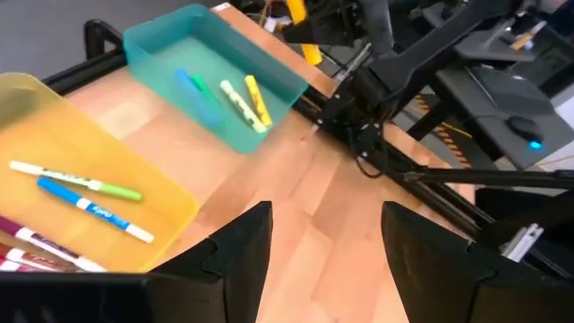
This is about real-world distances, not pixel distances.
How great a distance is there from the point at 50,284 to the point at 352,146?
570mm

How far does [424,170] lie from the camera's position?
0.573 metres

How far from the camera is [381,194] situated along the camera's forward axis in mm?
570

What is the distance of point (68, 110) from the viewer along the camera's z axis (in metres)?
0.346

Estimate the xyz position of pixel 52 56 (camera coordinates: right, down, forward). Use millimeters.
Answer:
(-1065, -474, 1379)

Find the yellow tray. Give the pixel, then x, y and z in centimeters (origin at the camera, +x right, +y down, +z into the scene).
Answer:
[83, 193], at (-23.6, 3.7, 35.1)

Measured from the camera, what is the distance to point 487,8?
50.9 centimetres

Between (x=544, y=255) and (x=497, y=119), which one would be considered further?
(x=497, y=119)

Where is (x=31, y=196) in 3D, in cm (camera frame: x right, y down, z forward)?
(-27.6, 3.8, 32.8)

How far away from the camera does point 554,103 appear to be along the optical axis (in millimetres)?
2545

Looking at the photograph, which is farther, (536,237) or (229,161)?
(536,237)

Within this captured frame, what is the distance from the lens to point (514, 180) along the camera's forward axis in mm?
497

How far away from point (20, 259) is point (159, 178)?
14.3 cm

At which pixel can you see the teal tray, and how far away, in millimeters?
(223,89), 535 millimeters

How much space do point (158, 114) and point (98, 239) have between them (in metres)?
0.201

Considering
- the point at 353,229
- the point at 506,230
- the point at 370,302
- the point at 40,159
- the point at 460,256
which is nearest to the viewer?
the point at 460,256

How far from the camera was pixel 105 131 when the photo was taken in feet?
1.120

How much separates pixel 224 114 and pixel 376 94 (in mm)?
248

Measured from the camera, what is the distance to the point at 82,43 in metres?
1.488
